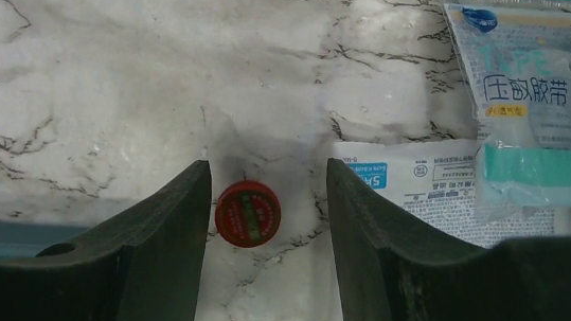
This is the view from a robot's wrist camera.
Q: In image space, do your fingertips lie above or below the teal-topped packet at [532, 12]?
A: Below
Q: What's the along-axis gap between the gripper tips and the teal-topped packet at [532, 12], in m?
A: 0.048m
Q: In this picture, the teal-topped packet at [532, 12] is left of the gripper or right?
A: Right
